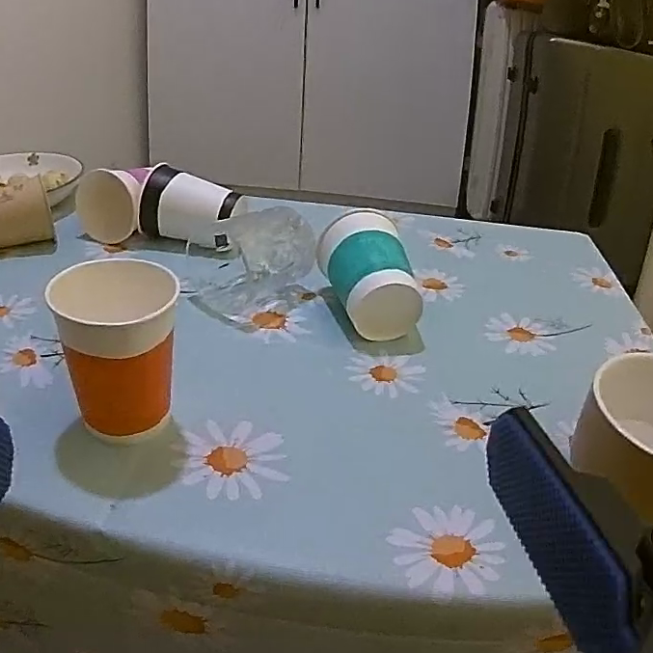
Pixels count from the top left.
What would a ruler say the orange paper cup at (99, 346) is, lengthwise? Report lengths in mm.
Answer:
104 millimetres
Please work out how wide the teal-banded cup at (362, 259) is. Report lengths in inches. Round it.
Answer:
2 inches
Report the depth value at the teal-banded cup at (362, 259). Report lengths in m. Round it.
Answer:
0.44 metres
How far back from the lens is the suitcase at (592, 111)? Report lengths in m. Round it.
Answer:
1.09 metres
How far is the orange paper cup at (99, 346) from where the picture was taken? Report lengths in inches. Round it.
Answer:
11 inches
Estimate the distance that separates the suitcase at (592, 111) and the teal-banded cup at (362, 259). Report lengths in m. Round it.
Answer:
0.98 metres
